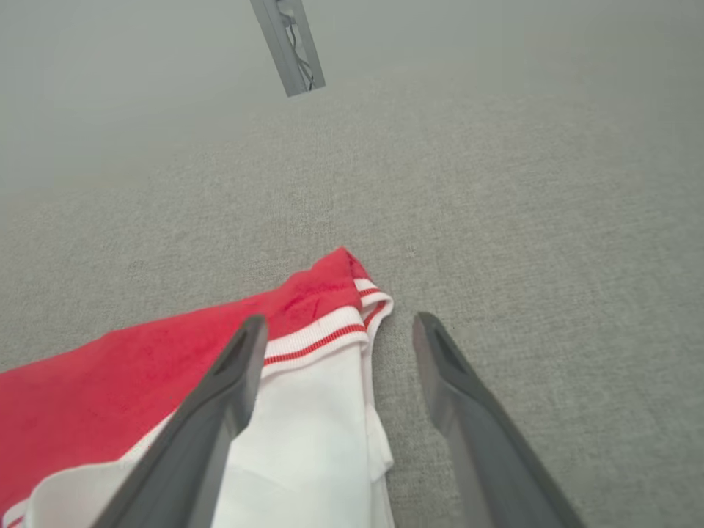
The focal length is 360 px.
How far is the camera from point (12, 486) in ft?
0.469

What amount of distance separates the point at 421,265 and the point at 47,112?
2.574 feet

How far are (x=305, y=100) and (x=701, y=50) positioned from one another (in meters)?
0.305

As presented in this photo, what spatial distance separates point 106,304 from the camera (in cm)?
20.5

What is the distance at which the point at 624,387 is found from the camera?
0.125m

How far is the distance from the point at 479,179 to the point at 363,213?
0.066 meters

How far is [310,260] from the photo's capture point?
0.188m

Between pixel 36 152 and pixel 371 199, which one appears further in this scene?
pixel 36 152

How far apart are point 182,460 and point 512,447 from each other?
0.190ft

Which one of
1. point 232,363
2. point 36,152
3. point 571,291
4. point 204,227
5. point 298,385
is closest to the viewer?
point 232,363

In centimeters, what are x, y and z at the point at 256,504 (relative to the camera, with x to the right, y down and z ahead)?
(-3.1, 7.8, 11.5)

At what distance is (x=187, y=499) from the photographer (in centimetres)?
5.7

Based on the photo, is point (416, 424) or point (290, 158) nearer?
point (416, 424)

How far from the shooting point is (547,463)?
0.117m

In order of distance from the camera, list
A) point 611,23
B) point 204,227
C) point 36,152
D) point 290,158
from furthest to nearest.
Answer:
point 36,152 > point 611,23 > point 290,158 > point 204,227

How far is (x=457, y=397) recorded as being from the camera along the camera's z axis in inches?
3.07

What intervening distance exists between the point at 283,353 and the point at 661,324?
0.139 metres

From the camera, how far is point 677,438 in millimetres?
113

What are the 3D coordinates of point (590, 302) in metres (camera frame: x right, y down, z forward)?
(0.093, 0.015, 0.145)

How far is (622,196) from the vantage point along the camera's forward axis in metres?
0.175

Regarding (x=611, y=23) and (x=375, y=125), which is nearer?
(x=375, y=125)

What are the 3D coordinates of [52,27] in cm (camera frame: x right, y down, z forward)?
(-46.7, -37.0, 52.2)

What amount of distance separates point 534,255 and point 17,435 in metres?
0.253
